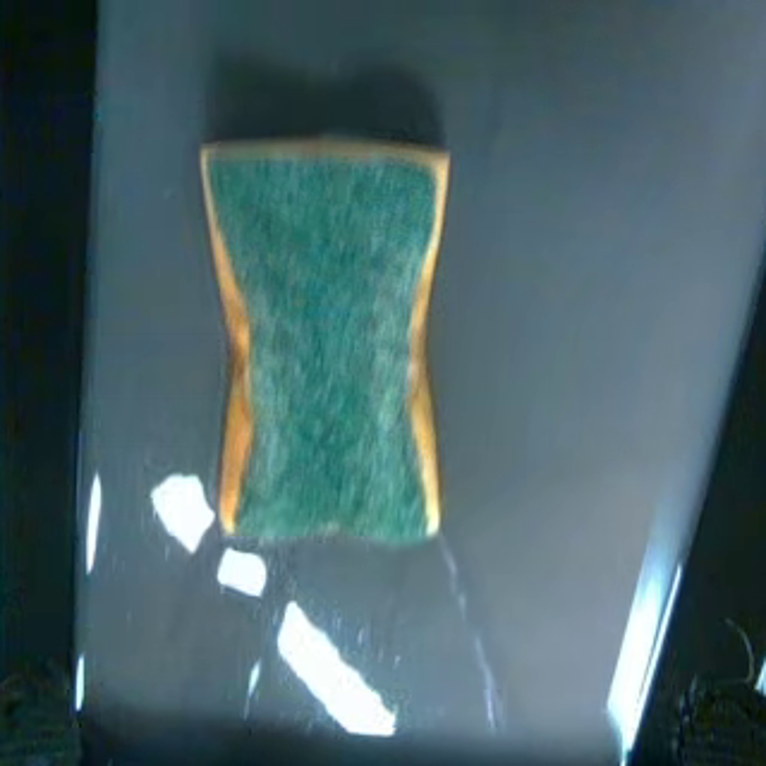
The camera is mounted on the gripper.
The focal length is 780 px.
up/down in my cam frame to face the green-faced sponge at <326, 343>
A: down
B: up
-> B
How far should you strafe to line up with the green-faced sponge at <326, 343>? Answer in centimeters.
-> left 1.2 centimeters
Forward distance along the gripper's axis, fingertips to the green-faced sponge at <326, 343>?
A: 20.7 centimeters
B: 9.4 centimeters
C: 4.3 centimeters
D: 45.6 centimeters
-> B
